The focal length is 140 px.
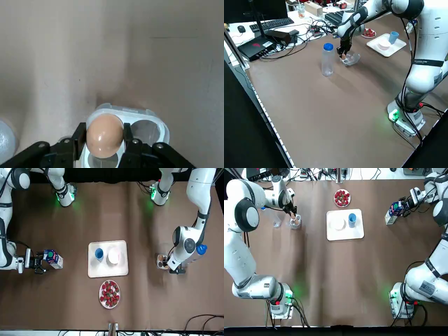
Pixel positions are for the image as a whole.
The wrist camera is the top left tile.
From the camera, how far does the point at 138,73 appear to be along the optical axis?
0.191 metres

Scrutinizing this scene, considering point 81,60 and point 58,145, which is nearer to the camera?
point 58,145

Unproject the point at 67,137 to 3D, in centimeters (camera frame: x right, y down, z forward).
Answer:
(-6.7, 7.5, 20.0)

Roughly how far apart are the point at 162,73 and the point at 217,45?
0.081m

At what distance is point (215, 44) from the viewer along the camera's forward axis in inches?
7.11

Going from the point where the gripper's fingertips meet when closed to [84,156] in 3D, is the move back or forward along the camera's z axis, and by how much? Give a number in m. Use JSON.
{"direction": "forward", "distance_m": 0.025}

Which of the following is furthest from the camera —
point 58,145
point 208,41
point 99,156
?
point 208,41

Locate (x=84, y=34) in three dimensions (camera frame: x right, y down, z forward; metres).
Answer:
(-0.039, -0.070, 0.186)

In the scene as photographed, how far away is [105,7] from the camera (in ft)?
0.590

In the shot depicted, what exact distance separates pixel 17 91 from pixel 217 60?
0.951 feet

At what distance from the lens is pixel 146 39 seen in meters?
0.184

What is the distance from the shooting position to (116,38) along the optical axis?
185 millimetres

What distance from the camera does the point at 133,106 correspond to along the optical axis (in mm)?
198

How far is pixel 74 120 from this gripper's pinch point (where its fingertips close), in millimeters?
69

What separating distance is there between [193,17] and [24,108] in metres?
0.273

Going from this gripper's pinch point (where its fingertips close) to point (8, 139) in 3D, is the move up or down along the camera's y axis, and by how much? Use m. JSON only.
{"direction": "down", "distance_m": 0.028}

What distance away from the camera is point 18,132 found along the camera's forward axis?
0.211 metres

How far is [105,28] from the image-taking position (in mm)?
184

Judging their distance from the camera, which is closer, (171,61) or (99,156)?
(99,156)

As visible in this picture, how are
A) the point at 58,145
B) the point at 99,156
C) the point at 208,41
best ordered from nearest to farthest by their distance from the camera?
the point at 58,145 < the point at 99,156 < the point at 208,41

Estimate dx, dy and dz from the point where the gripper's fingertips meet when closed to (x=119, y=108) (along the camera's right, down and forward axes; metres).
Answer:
(0.017, -0.022, 0.023)

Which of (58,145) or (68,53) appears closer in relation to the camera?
(58,145)

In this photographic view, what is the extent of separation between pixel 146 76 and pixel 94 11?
4.42 inches

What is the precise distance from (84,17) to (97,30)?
2.4 centimetres

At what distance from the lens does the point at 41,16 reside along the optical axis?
0.608 feet

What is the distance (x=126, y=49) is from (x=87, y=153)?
0.490 feet

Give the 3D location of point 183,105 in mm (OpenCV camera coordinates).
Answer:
(102, 28, 194)
